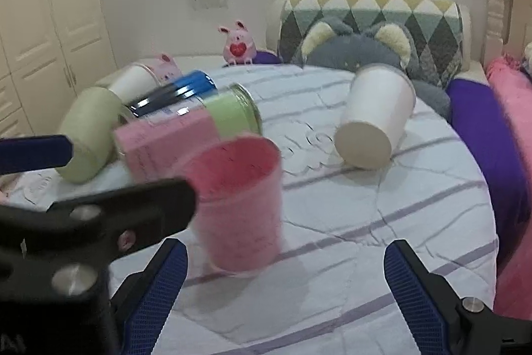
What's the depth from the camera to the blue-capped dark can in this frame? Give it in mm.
332 millimeters
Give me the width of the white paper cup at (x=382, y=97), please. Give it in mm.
54 millimeters
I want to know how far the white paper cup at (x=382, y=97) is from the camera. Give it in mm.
255 millimeters
